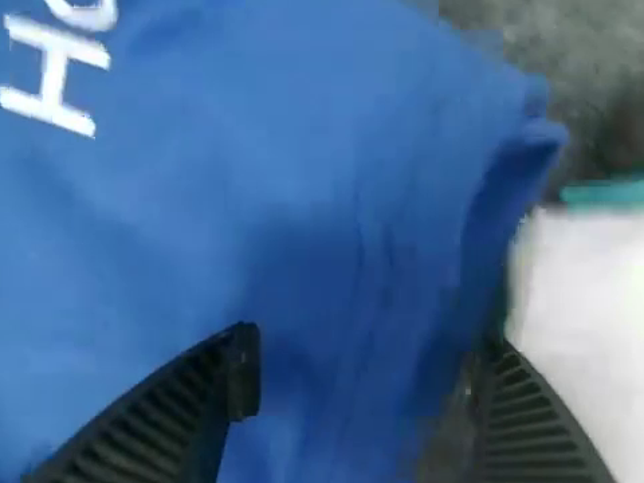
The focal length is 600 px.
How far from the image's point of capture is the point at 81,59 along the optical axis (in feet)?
0.425

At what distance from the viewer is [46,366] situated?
139 millimetres

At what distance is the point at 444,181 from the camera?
0.134 m

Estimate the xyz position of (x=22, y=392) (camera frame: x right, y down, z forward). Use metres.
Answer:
(-0.070, 0.035, 0.139)

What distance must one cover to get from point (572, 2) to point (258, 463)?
13.0cm

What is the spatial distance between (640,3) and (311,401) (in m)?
0.120

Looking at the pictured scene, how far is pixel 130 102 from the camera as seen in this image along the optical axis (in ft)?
0.429

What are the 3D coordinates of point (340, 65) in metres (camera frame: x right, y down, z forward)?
(0.004, -0.038, 0.130)

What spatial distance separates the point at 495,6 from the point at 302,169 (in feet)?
0.193

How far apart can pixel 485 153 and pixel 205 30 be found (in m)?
0.066

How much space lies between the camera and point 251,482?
0.473 feet

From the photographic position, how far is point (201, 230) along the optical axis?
0.134 meters

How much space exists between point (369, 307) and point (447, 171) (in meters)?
0.035

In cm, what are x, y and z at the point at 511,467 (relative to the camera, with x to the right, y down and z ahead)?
(2.8, 3.4, 9.1)

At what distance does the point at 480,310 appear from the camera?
14.0 cm

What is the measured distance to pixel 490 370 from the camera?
11.6cm

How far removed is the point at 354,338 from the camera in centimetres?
14.0

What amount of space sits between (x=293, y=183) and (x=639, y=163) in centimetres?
8.2
